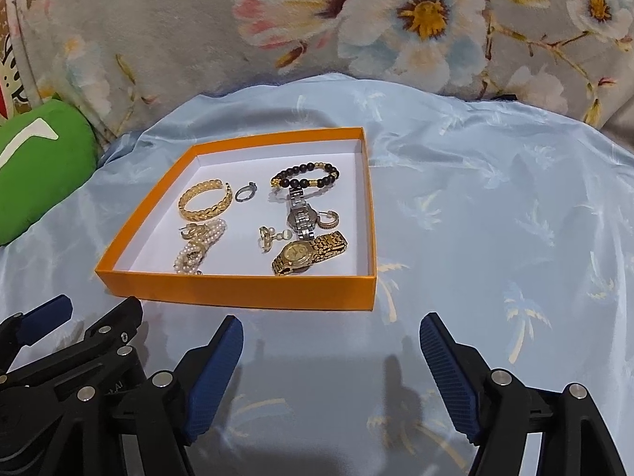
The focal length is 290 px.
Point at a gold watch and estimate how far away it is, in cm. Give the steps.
Pixel: (302, 253)
Opposite edges: (272, 264), (345, 239)
Size in the image = √((345 - 272)² + (264 - 239)²) = 77 px
Actual size ≈ 5.3 cm
Depth = focal length · actual size / size in the image = 290 · 5.3 / 77 = 20.0 cm
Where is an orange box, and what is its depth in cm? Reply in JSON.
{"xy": [237, 277], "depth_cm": 15.6}
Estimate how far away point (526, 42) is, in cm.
27.9
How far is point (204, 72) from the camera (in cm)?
36.5
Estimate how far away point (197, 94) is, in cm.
39.4
